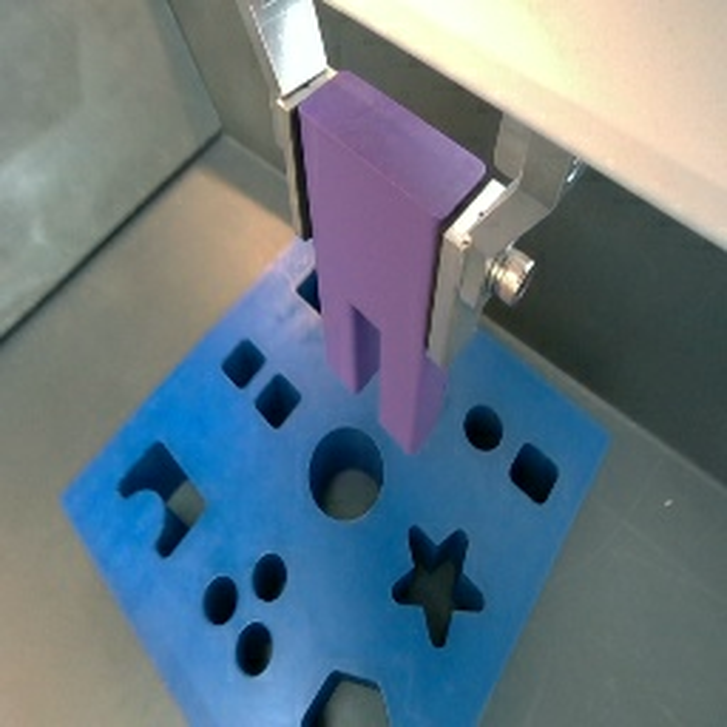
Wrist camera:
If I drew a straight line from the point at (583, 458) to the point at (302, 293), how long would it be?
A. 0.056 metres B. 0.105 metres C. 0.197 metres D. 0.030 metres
C.
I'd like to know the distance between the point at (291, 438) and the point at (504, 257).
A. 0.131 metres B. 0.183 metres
B.
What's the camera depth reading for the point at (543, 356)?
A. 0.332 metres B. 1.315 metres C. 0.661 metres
A.
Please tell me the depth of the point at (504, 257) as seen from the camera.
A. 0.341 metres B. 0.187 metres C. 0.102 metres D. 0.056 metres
C.
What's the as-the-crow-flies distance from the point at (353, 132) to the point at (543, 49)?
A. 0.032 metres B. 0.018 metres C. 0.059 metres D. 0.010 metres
C.
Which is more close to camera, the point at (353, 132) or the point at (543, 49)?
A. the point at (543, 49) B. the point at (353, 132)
A.
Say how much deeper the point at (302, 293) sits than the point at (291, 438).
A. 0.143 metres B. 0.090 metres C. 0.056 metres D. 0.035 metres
C.
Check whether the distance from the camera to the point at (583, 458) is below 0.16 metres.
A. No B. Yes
A.
